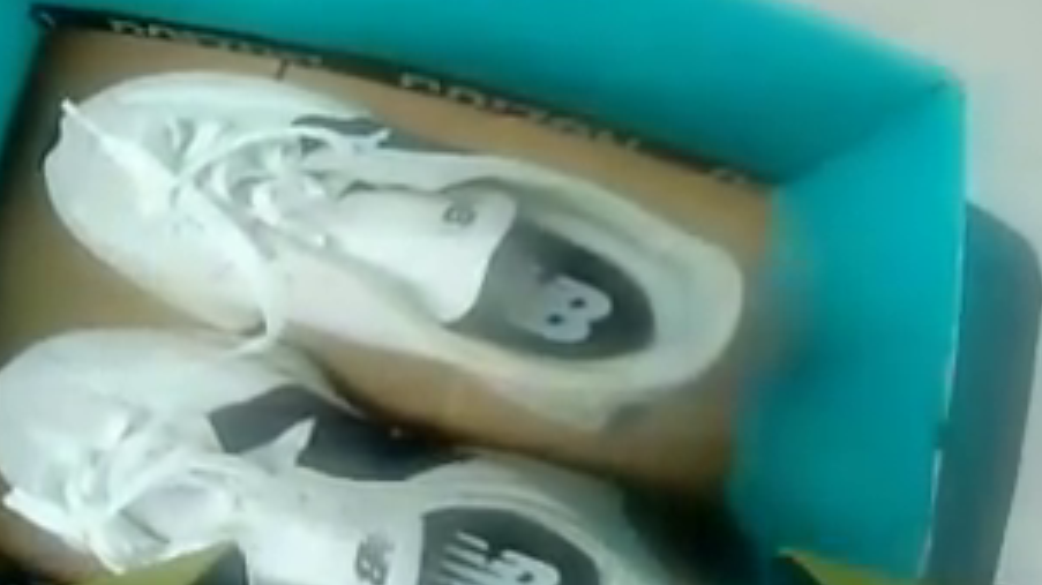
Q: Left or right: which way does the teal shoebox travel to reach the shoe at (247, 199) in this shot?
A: left
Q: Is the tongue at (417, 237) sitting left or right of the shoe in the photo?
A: right
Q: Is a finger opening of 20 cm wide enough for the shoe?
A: yes
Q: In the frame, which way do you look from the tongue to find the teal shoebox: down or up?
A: up
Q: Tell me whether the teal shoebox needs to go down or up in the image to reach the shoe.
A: down
